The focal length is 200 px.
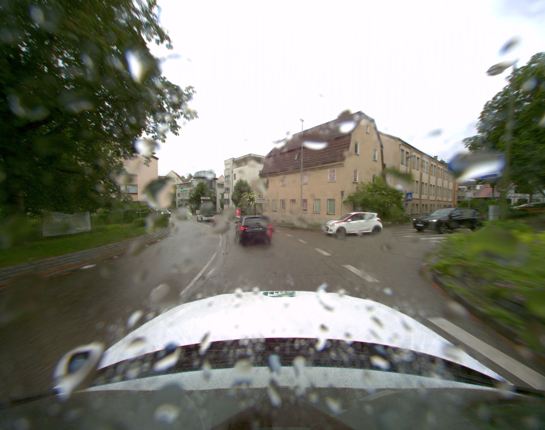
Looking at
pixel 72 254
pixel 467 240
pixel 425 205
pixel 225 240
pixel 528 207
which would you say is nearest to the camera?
pixel 467 240

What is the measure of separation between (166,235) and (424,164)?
40130mm

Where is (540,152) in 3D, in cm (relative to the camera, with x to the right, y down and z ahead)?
(2119, -486, 1635)

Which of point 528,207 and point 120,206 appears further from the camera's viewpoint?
point 528,207

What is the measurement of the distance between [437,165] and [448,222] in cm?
3390

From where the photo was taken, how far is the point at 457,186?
5015 cm

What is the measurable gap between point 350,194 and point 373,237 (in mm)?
8757

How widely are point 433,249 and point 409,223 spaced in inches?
622

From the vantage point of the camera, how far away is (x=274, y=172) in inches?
1044

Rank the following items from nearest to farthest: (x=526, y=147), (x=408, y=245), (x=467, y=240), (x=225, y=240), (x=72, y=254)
(x=467, y=240)
(x=72, y=254)
(x=408, y=245)
(x=225, y=240)
(x=526, y=147)

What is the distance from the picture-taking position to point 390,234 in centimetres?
1335

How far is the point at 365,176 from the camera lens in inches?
849

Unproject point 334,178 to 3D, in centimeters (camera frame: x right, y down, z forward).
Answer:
(567, -338, 2006)

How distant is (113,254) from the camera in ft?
27.0

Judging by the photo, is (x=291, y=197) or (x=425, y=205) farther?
(x=425, y=205)

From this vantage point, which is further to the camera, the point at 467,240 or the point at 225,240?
the point at 225,240

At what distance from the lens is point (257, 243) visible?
9844mm

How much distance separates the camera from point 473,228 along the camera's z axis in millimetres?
6737

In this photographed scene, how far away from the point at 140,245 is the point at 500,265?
1313 cm

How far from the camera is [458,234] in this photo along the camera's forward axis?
19.6ft

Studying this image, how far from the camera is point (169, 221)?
67.2 feet

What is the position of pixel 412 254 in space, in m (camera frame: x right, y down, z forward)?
(4.76, 1.43, 7.15)

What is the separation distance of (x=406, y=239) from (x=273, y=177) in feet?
62.3
